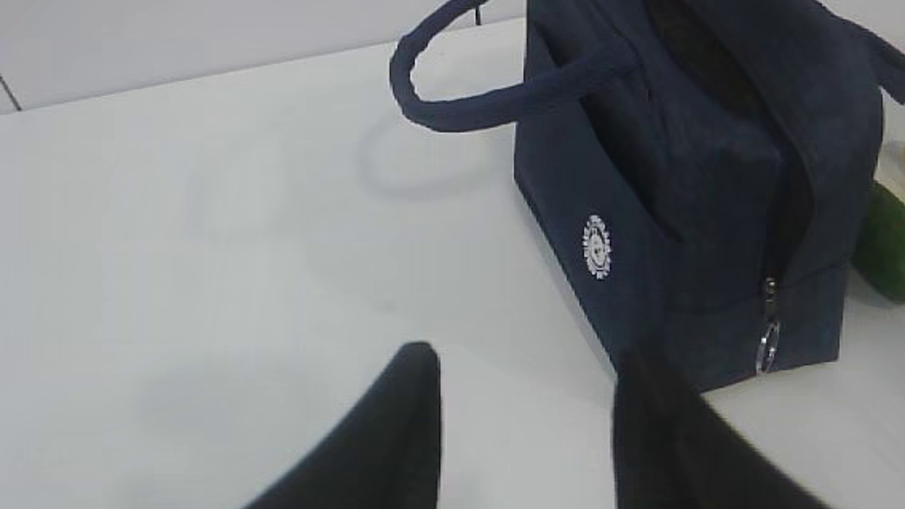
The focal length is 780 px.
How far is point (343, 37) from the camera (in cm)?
69.4
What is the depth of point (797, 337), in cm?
41.2
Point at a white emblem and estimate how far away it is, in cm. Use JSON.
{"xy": [597, 233], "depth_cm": 42.3}
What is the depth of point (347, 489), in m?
0.08
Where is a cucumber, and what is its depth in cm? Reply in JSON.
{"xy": [896, 257], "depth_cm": 46.7}
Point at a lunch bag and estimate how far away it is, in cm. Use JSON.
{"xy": [696, 106], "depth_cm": 34.3}
